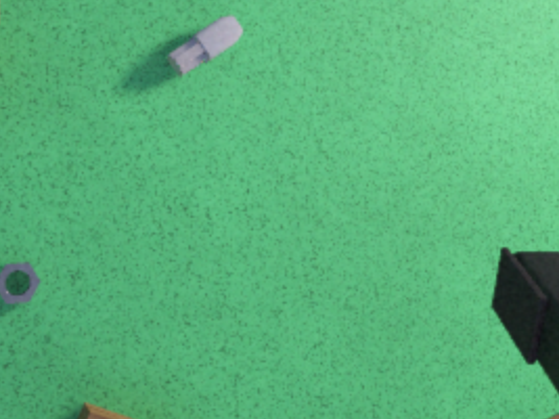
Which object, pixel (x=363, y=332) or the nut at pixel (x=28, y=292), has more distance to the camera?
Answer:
That's pixel (x=363, y=332).
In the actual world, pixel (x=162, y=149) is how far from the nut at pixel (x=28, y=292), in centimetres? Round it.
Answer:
The distance is about 9 cm.
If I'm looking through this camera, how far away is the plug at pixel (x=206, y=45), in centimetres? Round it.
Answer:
31 cm from the camera.
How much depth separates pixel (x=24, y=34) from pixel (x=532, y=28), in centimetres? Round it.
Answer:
About 11 cm.
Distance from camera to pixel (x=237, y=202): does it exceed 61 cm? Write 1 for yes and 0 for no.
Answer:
0
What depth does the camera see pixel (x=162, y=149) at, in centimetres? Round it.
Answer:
Its depth is about 32 cm.
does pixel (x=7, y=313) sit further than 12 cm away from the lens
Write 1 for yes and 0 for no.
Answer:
1
